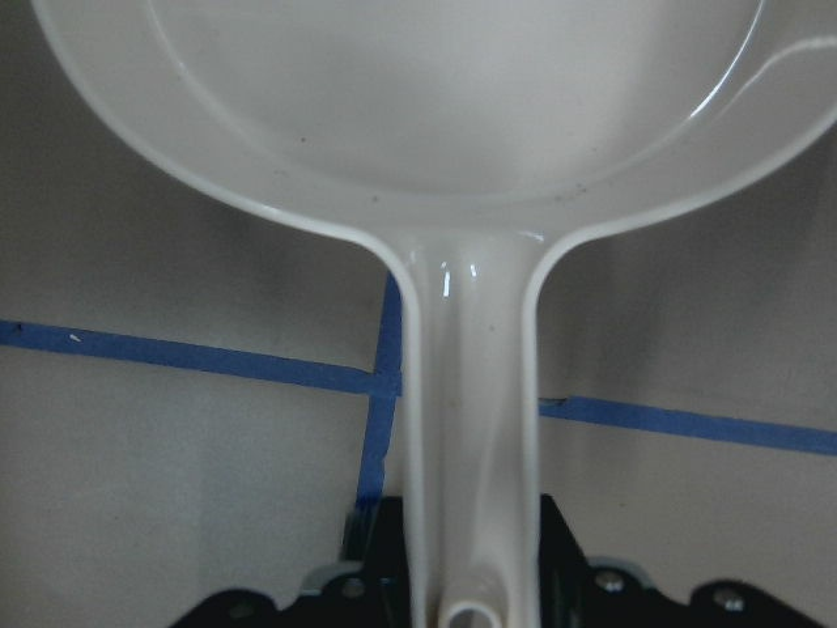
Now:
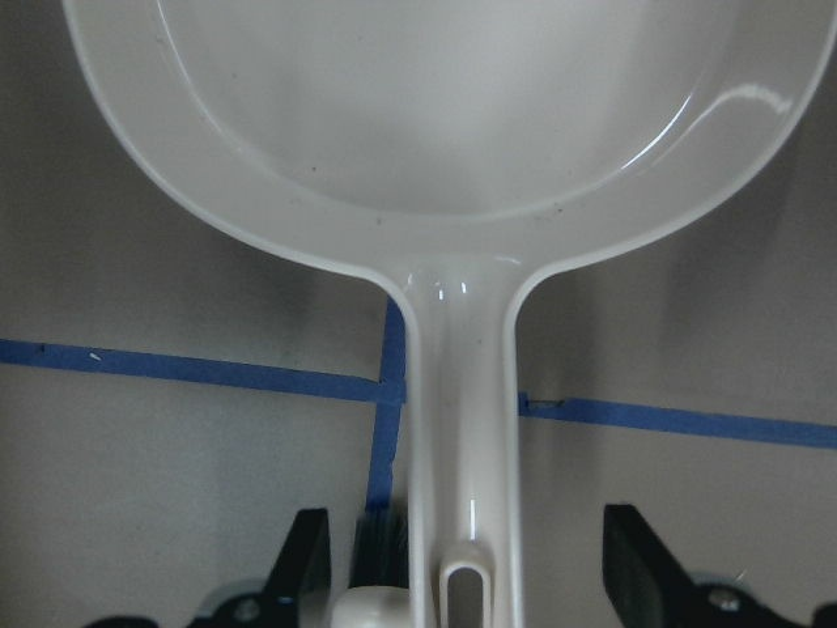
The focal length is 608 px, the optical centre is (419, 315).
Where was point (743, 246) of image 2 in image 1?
[757, 244]
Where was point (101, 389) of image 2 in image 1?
[81, 372]
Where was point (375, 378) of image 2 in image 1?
[370, 369]
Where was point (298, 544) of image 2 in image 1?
on the gripper
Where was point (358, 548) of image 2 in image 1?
[346, 545]
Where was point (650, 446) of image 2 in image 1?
[652, 449]
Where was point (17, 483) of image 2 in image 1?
out of view
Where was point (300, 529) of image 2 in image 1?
on the gripper
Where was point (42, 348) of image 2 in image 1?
[19, 328]
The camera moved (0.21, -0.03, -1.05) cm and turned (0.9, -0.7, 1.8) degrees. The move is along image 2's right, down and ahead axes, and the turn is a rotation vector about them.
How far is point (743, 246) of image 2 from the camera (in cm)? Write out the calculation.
In image 1: (757, 244)
Lens distortion: small
Without the rotation = (757, 244) rotated by (-0.9, 0.7, -1.8) degrees = (764, 242)
Parallax in x = 764 − 743 = 21 px
Pixels from centre = 764 − 419 = 345 px
Depth = (focal length × move right − pixels from centre × move ahead) / parallax = (608 × 0.21 − 345 × (-1.05)) / 21 = (127.68 − (-362.25)) / 21 = 489.93 / 21 = 23.3 cm
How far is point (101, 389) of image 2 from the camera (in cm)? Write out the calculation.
In image 1: (81, 372)
Lens distortion: small
Without the rotation = (81, 372) rotated by (-0.9, 0.7, -1.8) degrees = (92, 392)
Parallax in x = 92 − 101 = -9 px, too small to triangulate
Estimated depth ≈ 24.4 cm
